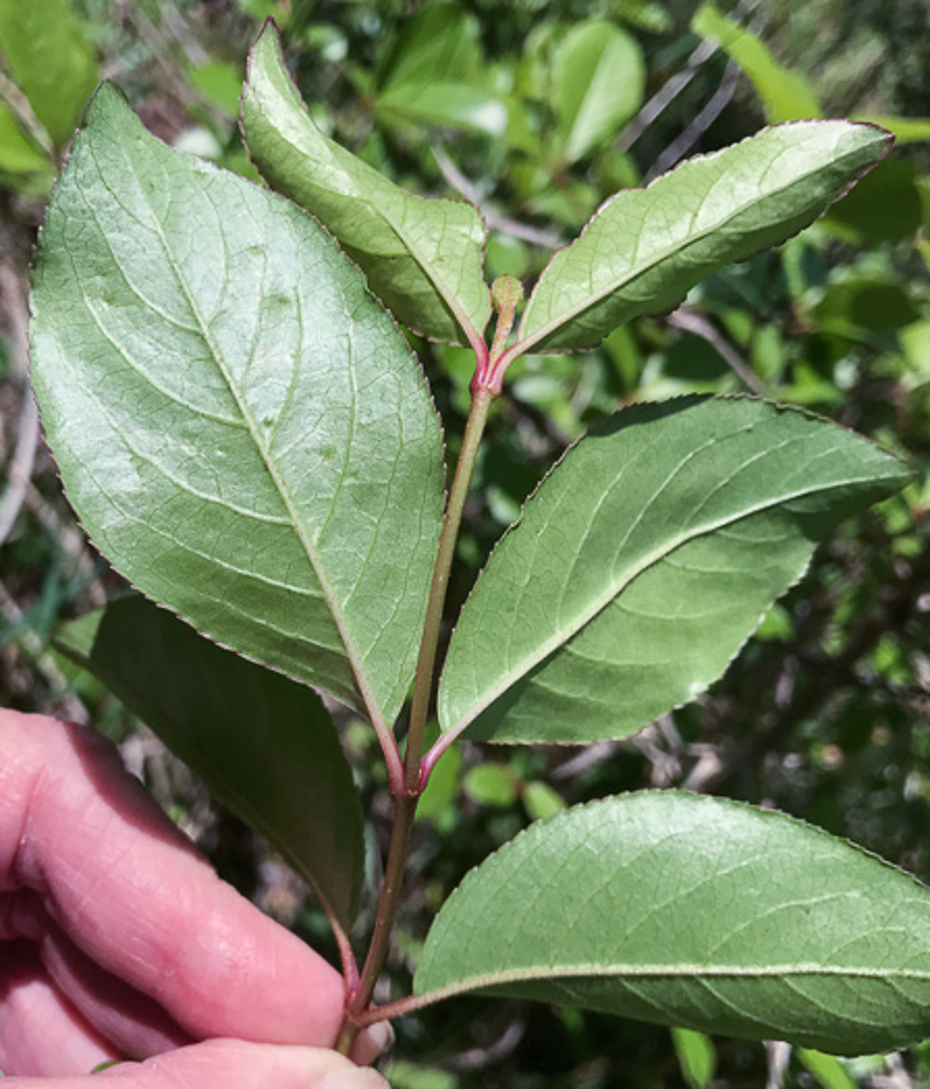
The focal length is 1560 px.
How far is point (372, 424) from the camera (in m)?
0.15
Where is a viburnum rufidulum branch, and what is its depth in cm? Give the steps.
Location: (424, 668)
Endpoints: (349, 1048), (505, 276)
Span in the image = √((505 − 349)² + (1048 − 276)²) = 788 px
Real span ≈ 8.0 cm
Distance from the camera = focal length × real span ÷ span in the image = 1560 × 8.0 ÷ 788 = 15.8 cm
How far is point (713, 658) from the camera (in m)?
0.16
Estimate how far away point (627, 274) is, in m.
0.15
